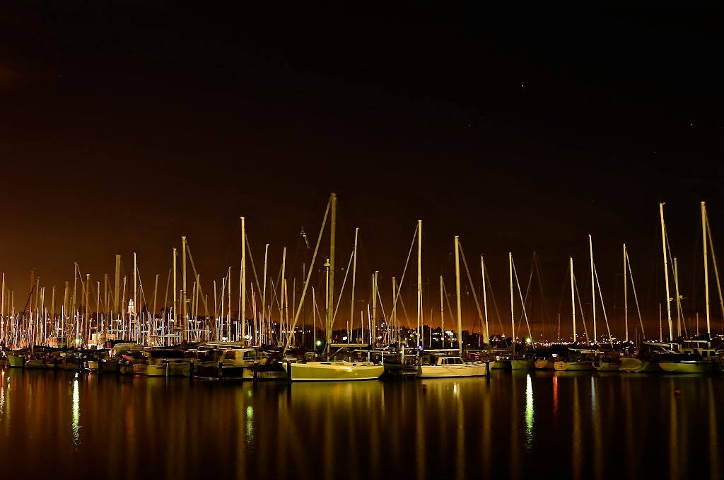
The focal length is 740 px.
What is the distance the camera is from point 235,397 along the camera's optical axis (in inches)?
1624

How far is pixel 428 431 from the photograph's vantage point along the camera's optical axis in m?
28.3

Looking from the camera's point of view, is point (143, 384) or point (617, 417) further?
point (143, 384)

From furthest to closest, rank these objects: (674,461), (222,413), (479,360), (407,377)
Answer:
(479,360) > (407,377) > (222,413) > (674,461)

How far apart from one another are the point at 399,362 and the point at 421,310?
32.0ft

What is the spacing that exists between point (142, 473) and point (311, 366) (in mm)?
31414

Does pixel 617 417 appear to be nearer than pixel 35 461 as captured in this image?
No

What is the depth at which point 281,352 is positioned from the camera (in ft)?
205

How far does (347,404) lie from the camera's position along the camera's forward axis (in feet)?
124

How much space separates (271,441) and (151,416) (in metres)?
9.28

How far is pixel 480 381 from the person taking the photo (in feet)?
185

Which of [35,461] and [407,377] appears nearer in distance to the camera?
[35,461]

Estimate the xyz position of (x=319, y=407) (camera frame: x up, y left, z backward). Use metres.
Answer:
(-8.16, 2.09, -36.12)

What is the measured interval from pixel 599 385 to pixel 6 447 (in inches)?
1582

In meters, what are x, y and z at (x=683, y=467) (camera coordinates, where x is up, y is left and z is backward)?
(-6.56, -9.27, -21.36)

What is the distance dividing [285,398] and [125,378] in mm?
24706

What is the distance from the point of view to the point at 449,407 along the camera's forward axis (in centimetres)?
3691

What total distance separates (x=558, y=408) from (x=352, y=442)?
50.2ft

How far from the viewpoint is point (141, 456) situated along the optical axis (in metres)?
23.1

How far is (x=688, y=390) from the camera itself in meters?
46.6

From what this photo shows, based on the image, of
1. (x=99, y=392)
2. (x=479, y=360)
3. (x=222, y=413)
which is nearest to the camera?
(x=222, y=413)

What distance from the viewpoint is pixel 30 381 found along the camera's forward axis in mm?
58656

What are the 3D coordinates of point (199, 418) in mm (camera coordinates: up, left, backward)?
(-7645, 6977, -31844)
